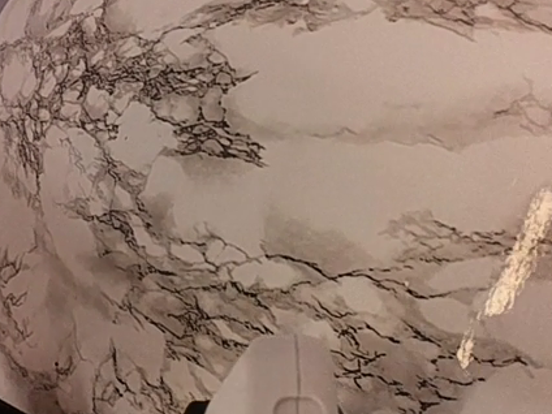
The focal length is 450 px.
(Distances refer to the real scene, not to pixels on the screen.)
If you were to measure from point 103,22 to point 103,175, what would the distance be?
15.7 centimetres

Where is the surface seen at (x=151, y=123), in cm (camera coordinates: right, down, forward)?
(-7.9, -5.3, 27.4)

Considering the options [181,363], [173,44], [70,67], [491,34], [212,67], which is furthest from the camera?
[70,67]

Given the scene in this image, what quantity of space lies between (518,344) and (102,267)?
8.95 inches

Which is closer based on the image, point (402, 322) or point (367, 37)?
point (402, 322)

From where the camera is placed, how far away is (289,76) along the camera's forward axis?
23.3cm

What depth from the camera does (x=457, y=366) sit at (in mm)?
156

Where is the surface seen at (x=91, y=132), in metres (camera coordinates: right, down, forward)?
(-0.134, -0.054, 0.304)

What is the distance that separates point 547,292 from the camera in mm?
148

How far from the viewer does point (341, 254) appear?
0.630 feet

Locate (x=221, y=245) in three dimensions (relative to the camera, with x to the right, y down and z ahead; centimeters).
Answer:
(-2.7, 1.9, 22.3)

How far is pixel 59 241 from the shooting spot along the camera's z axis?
0.940ft

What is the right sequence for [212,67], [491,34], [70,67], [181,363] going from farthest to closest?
1. [70,67]
2. [212,67]
3. [181,363]
4. [491,34]

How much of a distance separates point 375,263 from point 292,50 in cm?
12.7

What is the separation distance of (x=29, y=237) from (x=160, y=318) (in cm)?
15.5

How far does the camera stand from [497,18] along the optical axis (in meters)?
0.185

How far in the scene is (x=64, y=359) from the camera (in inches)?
9.97

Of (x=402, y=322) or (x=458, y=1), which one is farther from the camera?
(x=458, y=1)

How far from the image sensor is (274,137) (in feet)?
0.741

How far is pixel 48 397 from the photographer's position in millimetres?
251

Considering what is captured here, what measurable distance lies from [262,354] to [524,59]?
0.181m

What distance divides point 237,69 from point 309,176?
86 millimetres
